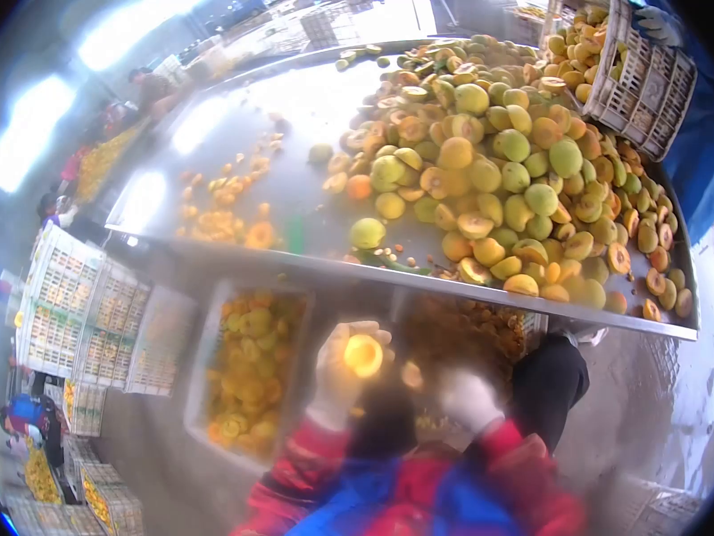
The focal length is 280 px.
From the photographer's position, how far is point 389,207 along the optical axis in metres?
0.543

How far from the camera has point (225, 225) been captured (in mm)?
677

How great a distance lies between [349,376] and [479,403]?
0.629 ft

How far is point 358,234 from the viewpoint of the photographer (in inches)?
20.12

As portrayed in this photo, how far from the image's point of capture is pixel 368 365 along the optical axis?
0.358m

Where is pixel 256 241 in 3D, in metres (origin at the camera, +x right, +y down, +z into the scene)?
(-0.230, -0.061, 0.600)

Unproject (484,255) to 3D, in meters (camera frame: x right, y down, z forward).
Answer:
(0.213, -0.022, 0.423)

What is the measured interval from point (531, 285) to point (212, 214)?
804 millimetres

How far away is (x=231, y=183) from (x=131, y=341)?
0.762 m

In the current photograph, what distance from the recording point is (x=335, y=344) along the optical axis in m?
0.343

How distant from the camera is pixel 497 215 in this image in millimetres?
426

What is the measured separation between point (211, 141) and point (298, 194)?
3.915 feet

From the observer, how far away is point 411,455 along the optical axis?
35.1cm

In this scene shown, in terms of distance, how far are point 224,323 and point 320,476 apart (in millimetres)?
626

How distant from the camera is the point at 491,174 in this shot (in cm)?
41.8

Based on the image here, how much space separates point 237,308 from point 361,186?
1.700 ft

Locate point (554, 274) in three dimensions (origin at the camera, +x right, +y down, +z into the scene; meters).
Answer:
(0.317, 0.007, 0.358)

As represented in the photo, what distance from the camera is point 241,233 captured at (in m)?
0.654
